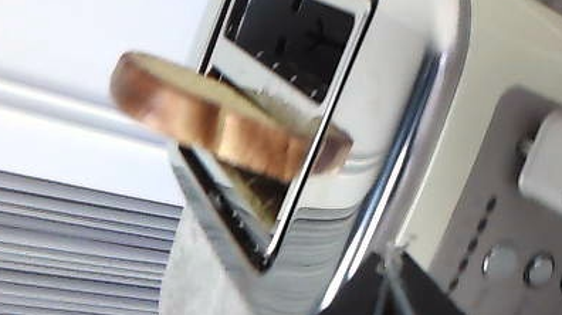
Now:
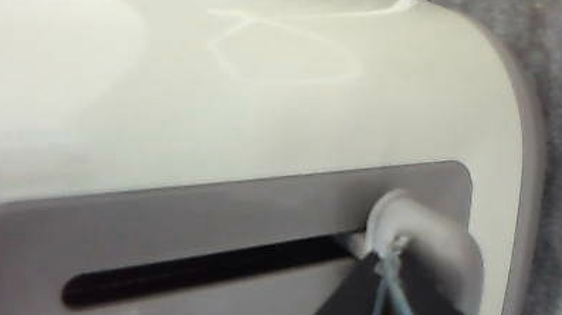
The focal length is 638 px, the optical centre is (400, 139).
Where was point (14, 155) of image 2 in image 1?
[550, 58]
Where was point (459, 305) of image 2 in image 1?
on the gripper
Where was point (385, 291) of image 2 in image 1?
on the gripper
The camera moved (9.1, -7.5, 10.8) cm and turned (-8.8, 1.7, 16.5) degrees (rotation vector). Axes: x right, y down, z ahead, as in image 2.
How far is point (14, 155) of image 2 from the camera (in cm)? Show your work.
Match in image 1: (550, 58)
Lens distortion: small
Without the rotation = (550, 58) rotated by (8.8, -1.7, -16.5) degrees = (491, -81)
Shift in x = 491 - 14 = 477 px
Pixels from centre = 491 - 400 = 91 px
Depth = (focal length × move right - pixels from centre × move ahead) / shift = (638 × 9.1 - 91 × 10.8) / 477 = (5805.8 - 982.8) / 477 = 4823 / 477 = 10.1 cm
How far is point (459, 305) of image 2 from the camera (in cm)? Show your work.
Match in image 1: it moves with the camera, so can't triangulate
Depth by eye ≈ 12.8 cm
